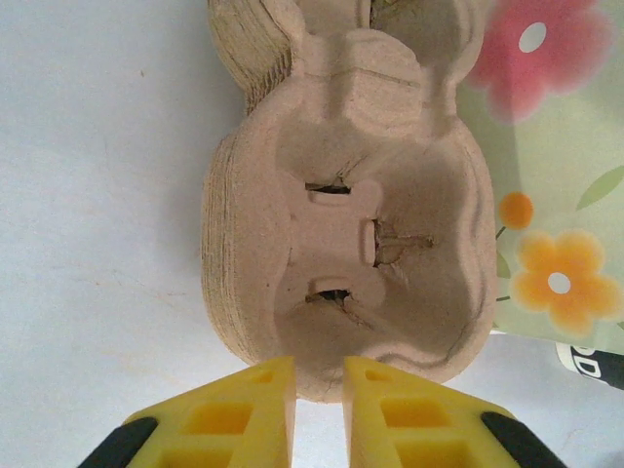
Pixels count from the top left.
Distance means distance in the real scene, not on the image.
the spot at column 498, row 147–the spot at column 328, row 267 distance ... 99 millimeters.
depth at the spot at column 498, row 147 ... 179 millimeters.
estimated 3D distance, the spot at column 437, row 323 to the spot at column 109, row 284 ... 136 millimeters.
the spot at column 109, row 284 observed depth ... 162 millimeters.
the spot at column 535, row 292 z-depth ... 170 millimeters.
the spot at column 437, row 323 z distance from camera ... 151 millimeters.
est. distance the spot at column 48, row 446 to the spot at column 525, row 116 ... 239 millimeters.
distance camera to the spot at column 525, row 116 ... 167 millimeters.
